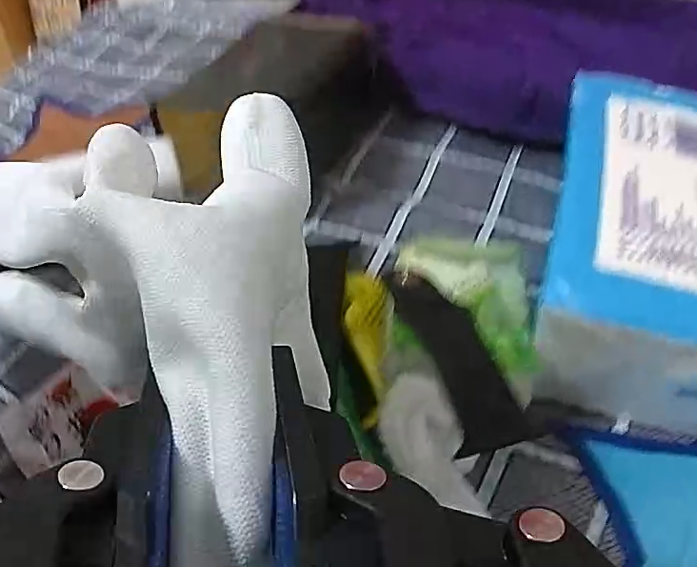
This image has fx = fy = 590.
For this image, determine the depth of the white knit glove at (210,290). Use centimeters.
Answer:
10
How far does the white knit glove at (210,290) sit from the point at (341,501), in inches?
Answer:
2
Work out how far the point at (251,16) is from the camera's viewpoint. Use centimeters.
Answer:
49
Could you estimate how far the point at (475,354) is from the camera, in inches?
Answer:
8
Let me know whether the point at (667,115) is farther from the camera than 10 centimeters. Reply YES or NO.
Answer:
YES
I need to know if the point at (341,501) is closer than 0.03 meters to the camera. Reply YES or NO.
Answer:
NO
